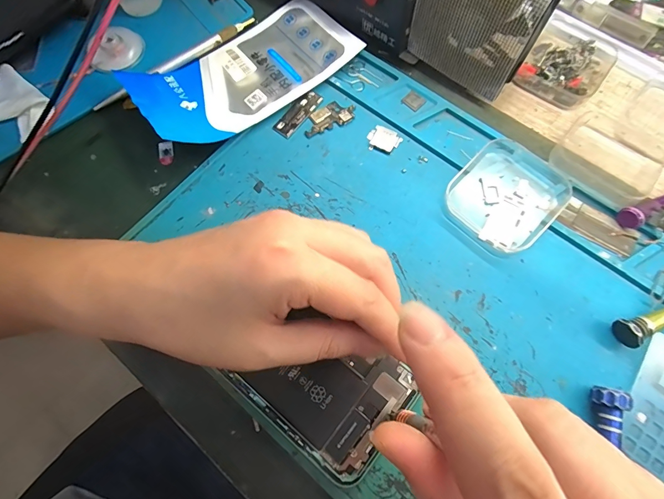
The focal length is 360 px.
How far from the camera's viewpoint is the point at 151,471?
39.1cm

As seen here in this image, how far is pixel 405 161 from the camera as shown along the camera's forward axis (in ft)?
0.836

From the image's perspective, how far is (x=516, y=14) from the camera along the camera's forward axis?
20.3 centimetres

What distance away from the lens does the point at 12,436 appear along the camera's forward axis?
3.083 ft

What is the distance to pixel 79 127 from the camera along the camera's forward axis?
0.281 m

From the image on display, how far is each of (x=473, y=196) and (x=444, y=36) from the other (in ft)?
0.373

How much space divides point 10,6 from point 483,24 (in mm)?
370

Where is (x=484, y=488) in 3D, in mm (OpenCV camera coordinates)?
(33, 51, 76)

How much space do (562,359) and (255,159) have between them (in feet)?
0.777

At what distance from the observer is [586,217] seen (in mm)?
233

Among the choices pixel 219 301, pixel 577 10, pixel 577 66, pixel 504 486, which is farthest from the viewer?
pixel 577 10

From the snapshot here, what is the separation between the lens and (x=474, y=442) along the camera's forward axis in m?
0.079

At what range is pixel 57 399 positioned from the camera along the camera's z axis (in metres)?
0.970

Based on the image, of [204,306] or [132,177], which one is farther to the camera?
[132,177]

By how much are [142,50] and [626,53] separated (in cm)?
38.4

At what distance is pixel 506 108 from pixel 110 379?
1.142 meters

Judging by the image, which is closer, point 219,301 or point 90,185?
point 219,301

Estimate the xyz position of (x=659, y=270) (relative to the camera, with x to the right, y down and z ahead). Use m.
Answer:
(0.204, 0.013, 0.218)

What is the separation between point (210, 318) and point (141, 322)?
0.030m

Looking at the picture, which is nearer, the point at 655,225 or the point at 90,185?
the point at 655,225

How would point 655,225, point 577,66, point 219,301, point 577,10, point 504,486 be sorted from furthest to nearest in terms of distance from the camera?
point 577,10 → point 577,66 → point 655,225 → point 219,301 → point 504,486

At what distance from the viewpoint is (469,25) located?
228 mm

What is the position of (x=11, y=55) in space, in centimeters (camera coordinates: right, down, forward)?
(-25.6, -15.6, 29.3)
